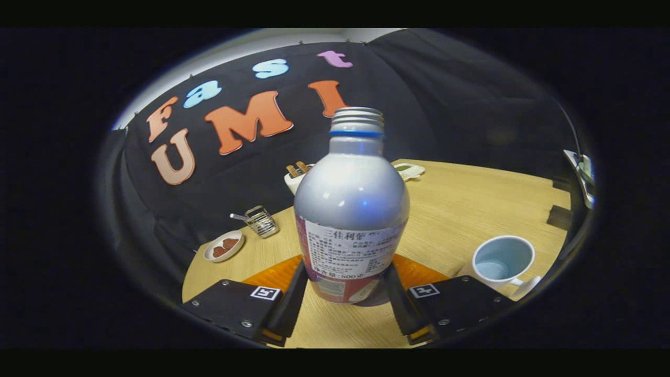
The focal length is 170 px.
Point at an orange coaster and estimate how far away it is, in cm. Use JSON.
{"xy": [271, 275], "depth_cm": 10.1}
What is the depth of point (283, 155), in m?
0.584
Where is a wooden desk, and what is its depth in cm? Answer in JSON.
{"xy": [471, 209], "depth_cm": 24.9}
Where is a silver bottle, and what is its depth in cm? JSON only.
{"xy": [352, 209], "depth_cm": 7.5}
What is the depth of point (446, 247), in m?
0.209
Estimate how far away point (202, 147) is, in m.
0.485
